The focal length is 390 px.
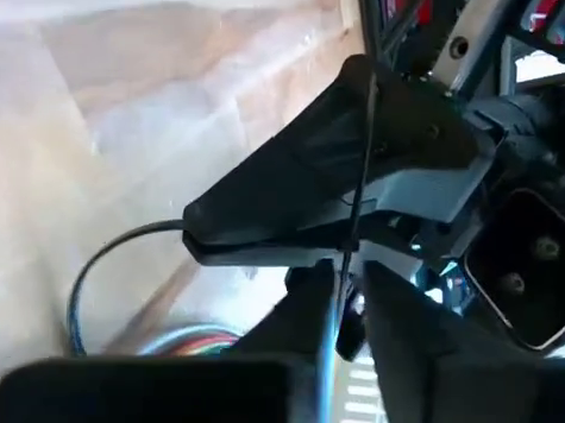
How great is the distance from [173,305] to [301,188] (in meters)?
0.08

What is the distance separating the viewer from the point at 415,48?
13.1 centimetres

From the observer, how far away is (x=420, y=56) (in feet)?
0.42

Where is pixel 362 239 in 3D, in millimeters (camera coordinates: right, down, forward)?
(26, 9, 126)

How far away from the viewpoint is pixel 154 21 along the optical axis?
154mm

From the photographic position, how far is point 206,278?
0.18 meters

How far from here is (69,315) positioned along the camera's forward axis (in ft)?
0.39

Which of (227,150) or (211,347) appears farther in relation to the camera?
(227,150)

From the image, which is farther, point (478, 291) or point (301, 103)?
point (301, 103)

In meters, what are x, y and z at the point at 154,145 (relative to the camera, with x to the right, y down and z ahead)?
(-0.049, -0.025, 0.152)

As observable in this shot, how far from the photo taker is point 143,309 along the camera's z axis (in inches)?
5.62

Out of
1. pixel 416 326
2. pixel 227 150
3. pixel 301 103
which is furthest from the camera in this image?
pixel 301 103

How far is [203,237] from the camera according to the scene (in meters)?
0.10

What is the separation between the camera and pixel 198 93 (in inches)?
6.99

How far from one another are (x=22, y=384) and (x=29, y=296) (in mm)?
85

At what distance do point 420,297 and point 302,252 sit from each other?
0.04m

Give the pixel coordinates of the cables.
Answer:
(192, 345)

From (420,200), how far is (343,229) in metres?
0.03
